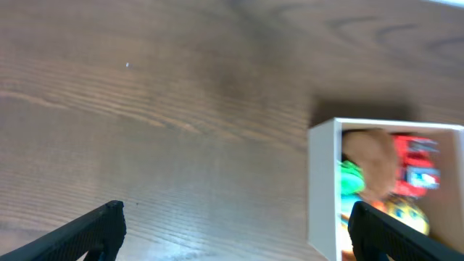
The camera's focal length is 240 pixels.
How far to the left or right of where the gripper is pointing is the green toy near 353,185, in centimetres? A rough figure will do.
16 centimetres to the right
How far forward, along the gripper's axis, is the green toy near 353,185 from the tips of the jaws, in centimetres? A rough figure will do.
19 centimetres
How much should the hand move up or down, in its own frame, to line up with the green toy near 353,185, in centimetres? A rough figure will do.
14 centimetres down
